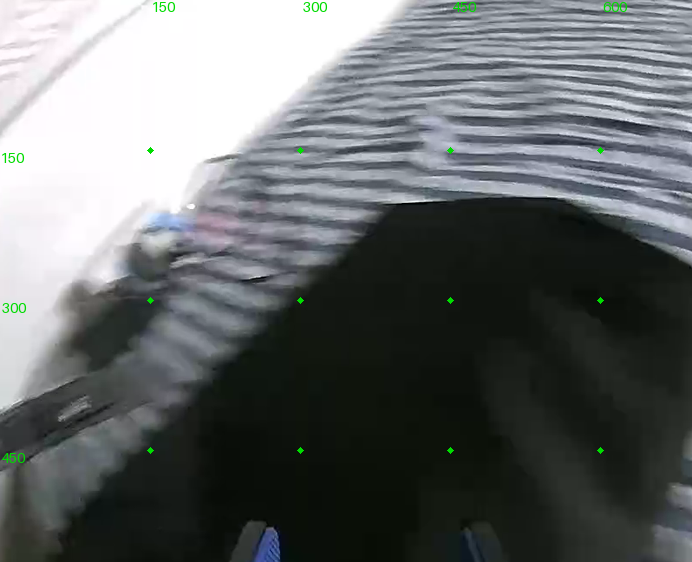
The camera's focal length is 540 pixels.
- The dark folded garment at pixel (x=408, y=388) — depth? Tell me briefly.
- About 232 millimetres.
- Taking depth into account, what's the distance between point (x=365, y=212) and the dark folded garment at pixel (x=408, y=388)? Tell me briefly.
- My estimate is 153 millimetres.
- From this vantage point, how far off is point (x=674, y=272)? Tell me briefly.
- Close to 201 millimetres.
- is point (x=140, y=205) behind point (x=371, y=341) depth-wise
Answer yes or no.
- yes
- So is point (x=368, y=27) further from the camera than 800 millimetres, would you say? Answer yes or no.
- no
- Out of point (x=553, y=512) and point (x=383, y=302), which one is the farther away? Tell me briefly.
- It's point (x=383, y=302).
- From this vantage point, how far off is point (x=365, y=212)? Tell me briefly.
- 353 millimetres.
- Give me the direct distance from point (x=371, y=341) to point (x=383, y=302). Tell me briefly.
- Just about 25 millimetres.
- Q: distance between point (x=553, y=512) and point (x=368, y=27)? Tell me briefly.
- My estimate is 652 millimetres.
